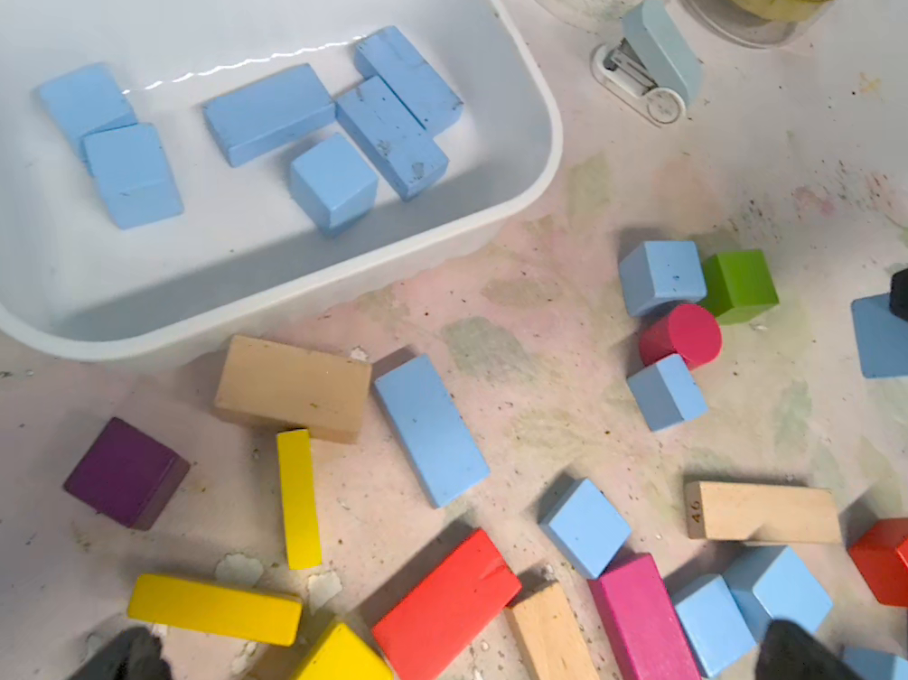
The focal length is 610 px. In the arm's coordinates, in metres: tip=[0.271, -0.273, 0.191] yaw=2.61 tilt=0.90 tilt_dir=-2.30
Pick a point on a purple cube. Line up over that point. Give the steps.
Purple cube: at (130, 471)
Where the gripper would land: (356, 590)
Error right in the picture ≈ -0.090 m
Error up in the picture ≈ 0.040 m
Picture right, in the arm's axes = (cos(yaw), sin(yaw)) = (cos(2.61), sin(2.61)) = (-0.862, 0.507)
Picture up, in the arm's axes = (-sin(yaw), cos(yaw)) = (-0.507, -0.862)
Move = error right * picture right + error up * picture up = -0.090 * (-0.862, 0.507) + 0.040 * (-0.507, -0.862) = (0.057, -0.080) m
Target = tip + move = (0.271, -0.273) + (0.057, -0.080) = (0.328, -0.353) m
Length of the move = sqrt(0.057^2 + (-0.080)^2) = 0.098 m
Lined up to begin with (within 0.02 m)? 0.098 >= 0.02, so no
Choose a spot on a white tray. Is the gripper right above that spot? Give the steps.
White tray: at (197, 20)
Where the gripper would land: (356, 590)
Error right in the picture ≈ -0.096 m
Error up in the picture ≈ 0.240 m
Picture right, in the arm's axes = (cos(yaw), sin(yaw)) = (cos(2.61), sin(2.61)) = (-0.862, 0.507)
Picture up, in the arm's axes = (-sin(yaw), cos(yaw)) = (-0.507, -0.862)
Move = error right * picture right + error up * picture up = -0.096 * (-0.862, 0.507) + 0.240 * (-0.507, -0.862) = (-0.039, -0.256) m
Target = tip + move = (0.271, -0.273) + (-0.039, -0.256) = (0.232, -0.529) m
Length of the move = sqrt((-0.039)^2 + (-0.256)^2) = 0.259 m
Lined up (within 0.02 m)? 0.259 >= 0.02, so no
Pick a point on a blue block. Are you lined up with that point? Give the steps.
Blue block: at (414, 396)
Where the gripper would land: (356, 590)
Error right in the picture ≈ 0.019 m
Error up in the picture ≈ 0.075 m
Picture right, in the arm's axes = (cos(yaw), sin(yaw)) = (cos(2.61), sin(2.61)) = (-0.862, 0.507)
Picture up, in the arm's axes = (-sin(yaw), cos(yaw)) = (-0.507, -0.862)
Move = error right * picture right + error up * picture up = 0.019 * (-0.862, 0.507) + 0.075 * (-0.507, -0.862) = (-0.054, -0.055) m
Target = tip + move = (0.271, -0.273) + (-0.054, -0.055) = (0.217, -0.328) m
Length of the move = sqrt((-0.054)^2 + (-0.055)^2) = 0.077 m
Lined up (within 0.02 m)? 0.077 >= 0.02, so no
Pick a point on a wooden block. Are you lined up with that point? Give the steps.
Wooden block: at (281, 386)
Where the gripper would land: (356, 590)
Error right in the picture ≈ -0.038 m
Error up in the picture ≈ 0.073 m
Picture right, in the arm's axes = (cos(yaw), sin(yaw)) = (cos(2.61), sin(2.61)) = (-0.862, 0.507)
Picture up, in the arm's axes = (-sin(yaw), cos(yaw)) = (-0.507, -0.862)
Move = error right * picture right + error up * picture up = -0.038 * (-0.862, 0.507) + 0.073 * (-0.507, -0.862) = (-0.004, -0.082) m
Target = tip + move = (0.271, -0.273) + (-0.004, -0.082) = (0.267, -0.355) m
Length of the move = sqrt((-0.004)^2 + (-0.082)^2) = 0.082 m
Lined up (within 0.02 m)? 0.082 >= 0.02, so no
